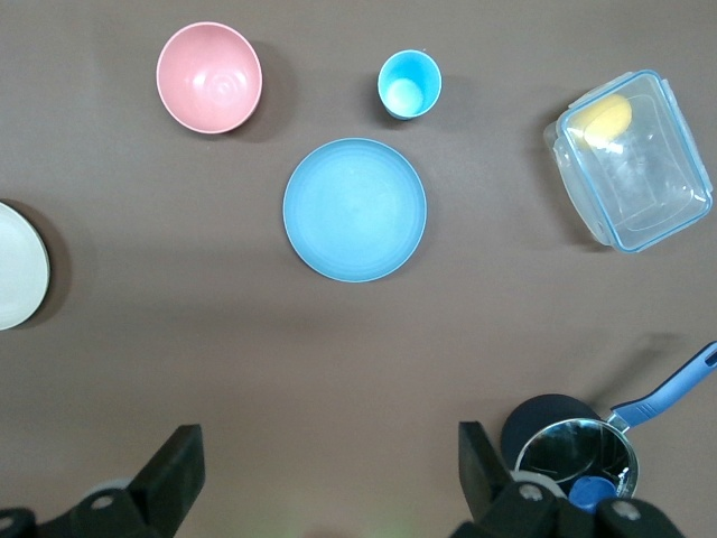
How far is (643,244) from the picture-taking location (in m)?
0.547

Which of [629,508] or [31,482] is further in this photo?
[31,482]

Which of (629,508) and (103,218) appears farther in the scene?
(103,218)

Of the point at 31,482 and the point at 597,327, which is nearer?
the point at 597,327

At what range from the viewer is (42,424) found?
0.686 m

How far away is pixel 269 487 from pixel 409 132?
588mm

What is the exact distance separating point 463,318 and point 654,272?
11.18 inches

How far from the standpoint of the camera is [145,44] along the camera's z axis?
592 mm

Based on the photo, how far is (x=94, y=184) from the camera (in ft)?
2.049

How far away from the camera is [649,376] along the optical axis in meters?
0.649

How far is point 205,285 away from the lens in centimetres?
64.4

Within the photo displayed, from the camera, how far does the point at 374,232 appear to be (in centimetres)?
62.3

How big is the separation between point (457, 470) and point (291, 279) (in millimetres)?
397

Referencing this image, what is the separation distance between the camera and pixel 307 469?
68.7 centimetres

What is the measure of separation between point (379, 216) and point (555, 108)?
0.929 ft

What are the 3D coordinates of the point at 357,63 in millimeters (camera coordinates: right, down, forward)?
(-4, -283, 589)

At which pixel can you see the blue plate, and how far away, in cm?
(354, 209), 62.0 cm

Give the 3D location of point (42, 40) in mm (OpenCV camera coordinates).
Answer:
(-441, -317, 594)
